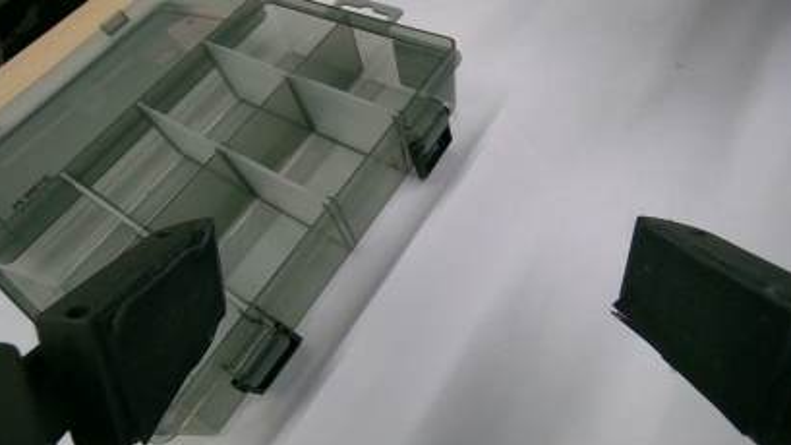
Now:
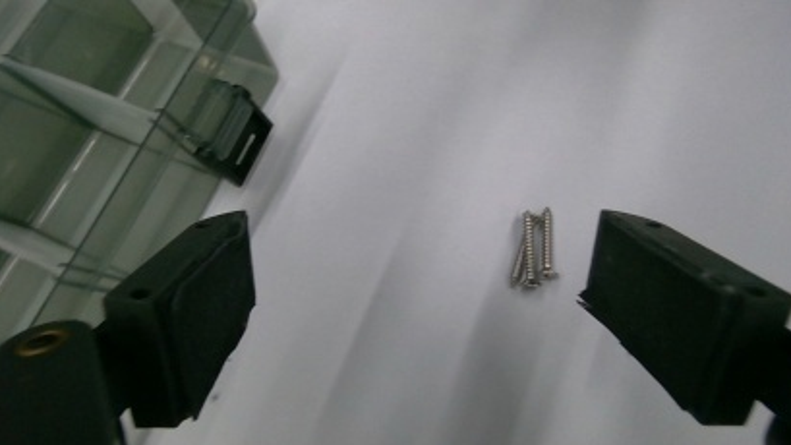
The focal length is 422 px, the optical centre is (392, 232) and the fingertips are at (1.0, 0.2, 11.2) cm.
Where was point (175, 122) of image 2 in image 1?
[404, 121]
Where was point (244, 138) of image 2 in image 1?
[434, 145]
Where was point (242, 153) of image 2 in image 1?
[429, 156]
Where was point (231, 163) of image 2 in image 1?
[423, 160]
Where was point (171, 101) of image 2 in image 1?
[407, 106]
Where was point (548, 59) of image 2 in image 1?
[670, 116]
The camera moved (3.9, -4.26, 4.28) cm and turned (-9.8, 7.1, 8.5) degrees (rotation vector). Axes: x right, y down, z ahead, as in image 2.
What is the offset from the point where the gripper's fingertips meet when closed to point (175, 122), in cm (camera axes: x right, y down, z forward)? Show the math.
Match in image 1: (404, 121)
Lens distortion: small
Corrected for the turn = (404, 121) rotated by (9.8, -7.1, -8.5) degrees = (327, 42)
Shift in x = 327 - 175 = 152 px
Pixels from centre = 327 - 392 = -65 px
Depth = (focal length * move right - pixels from centre * move ahead) / shift = (422 * 3.9 - (-65) * 4.28) / 152 = (1645.8 - (-278.2)) / 152 = 1924 / 152 = 12.7 cm
Right of the camera = (x - centre x) * depth / focal length = (175 - 392) * 12.7 / 422 = -6.5 cm
Down from the camera = (y - centre y) * depth / focal length = (122 - 232) * 12.7 / 422 = -3.3 cm
Offset = (right, down, depth) - fingertips = (-6.5, -3.3, 12.7) - (1.0, 0.2, 11.2) = (-7.5, -3.5, 1.5) cm
Would the fingertips close on that exact spot? no
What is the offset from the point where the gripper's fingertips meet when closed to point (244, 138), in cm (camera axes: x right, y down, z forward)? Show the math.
Match in image 1: (434, 145)
Lens distortion: small
Corrected for the turn = (434, 145) rotated by (9.8, -7.1, -8.5) degrees = (363, 65)
Shift in x = 363 - 244 = 119 px
Pixels from centre = 363 - 392 = -29 px
Depth = (focal length * move right - pixels from centre * move ahead) / shift = (422 * 3.9 - (-29) * 4.28) / 119 = (1645.8 - (-124.12)) / 119 = 1769.92 / 119 = 14.9 cm
Right of the camera = (x - centre x) * depth / focal length = (244 - 392) * 14.9 / 422 = -5.2 cm
Down from the camera = (y - centre y) * depth / focal length = (138 - 232) * 14.9 / 422 = -3.3 cm
Offset = (right, down, depth) - fingertips = (-5.2, -3.3, 14.9) - (1.0, 0.2, 11.2) = (-6.2, -3.5, 3.7) cm
Would the fingertips close on that exact spot? no
